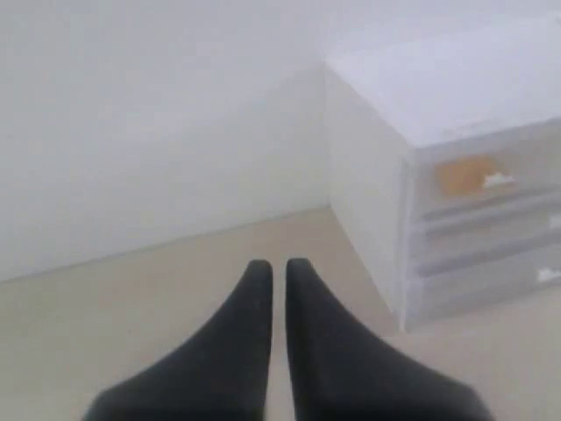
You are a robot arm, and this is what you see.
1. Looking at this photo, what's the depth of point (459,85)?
Roughly 471 mm.
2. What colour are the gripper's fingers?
The gripper's fingers are black.
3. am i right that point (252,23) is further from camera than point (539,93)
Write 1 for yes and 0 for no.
1
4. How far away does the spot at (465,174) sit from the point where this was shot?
Around 417 mm.
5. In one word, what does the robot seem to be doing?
Reaching
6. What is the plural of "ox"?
The plural of "ox" is "oxen".
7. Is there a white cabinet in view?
Yes, on the right.
